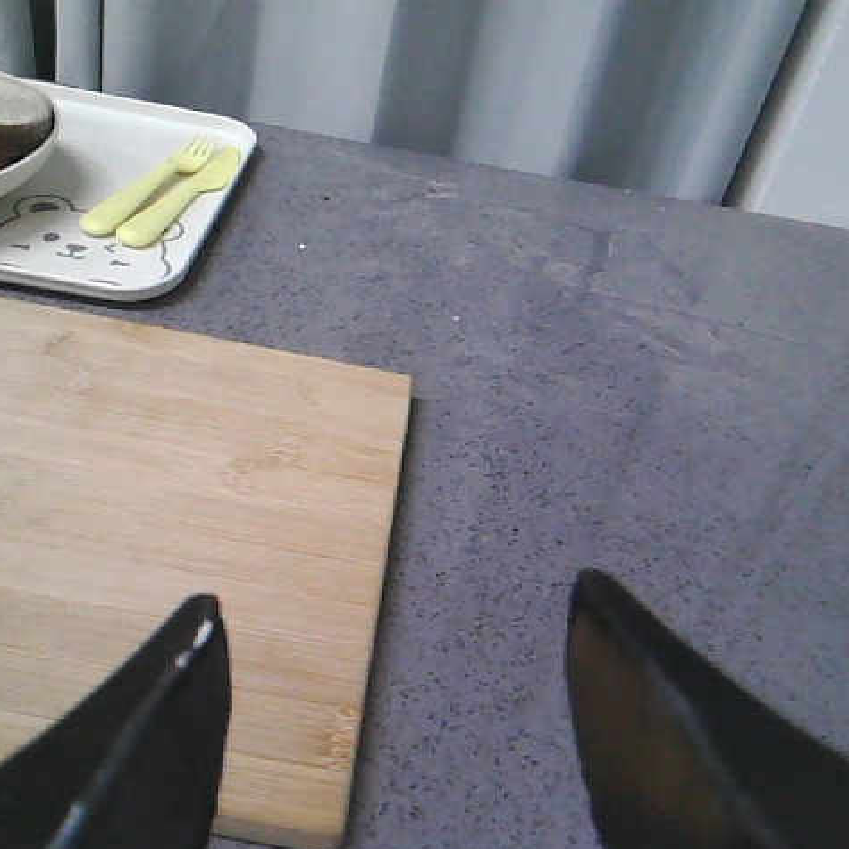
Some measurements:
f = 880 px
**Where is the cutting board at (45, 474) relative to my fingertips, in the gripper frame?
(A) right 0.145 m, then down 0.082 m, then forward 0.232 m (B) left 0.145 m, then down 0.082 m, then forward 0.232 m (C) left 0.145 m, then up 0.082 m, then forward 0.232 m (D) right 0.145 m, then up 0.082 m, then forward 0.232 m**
B

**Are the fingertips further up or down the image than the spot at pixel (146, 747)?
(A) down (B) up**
B

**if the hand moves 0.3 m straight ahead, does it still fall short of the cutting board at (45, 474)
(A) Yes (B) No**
B

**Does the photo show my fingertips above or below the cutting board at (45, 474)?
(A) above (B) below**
B

